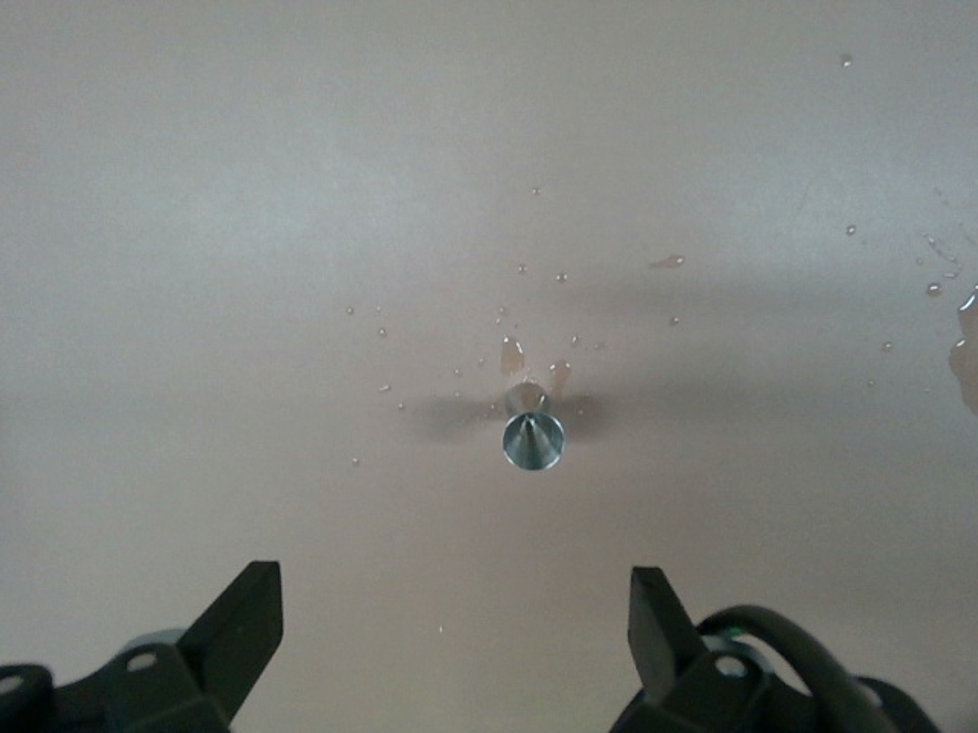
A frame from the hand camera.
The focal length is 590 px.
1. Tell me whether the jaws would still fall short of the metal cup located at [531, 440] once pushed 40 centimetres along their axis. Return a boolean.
False
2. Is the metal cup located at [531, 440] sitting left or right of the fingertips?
right
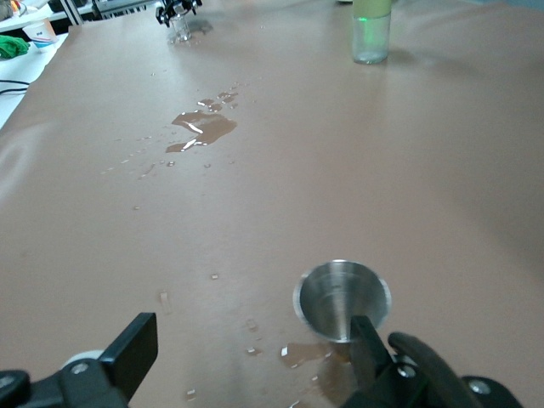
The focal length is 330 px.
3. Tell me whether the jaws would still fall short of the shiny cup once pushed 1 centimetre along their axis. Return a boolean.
True
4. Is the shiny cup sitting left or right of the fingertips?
right
